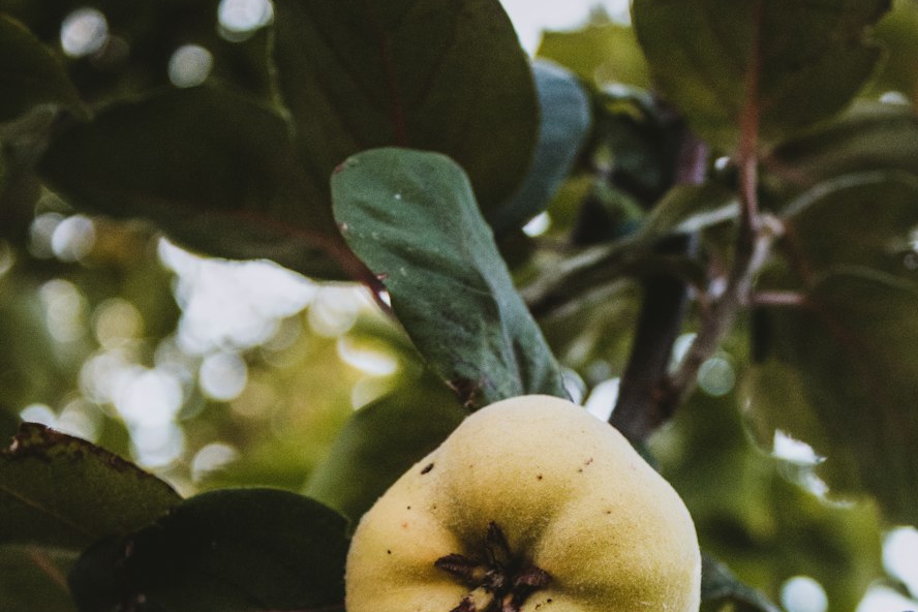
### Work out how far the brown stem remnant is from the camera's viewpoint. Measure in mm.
461 mm

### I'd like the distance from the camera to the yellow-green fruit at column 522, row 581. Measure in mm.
458 mm

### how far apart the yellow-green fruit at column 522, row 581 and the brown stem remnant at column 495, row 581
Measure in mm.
7 mm

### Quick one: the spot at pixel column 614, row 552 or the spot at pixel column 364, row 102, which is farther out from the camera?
The spot at pixel column 364, row 102

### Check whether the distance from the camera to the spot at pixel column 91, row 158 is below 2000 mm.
Yes

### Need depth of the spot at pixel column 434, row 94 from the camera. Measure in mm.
581 mm

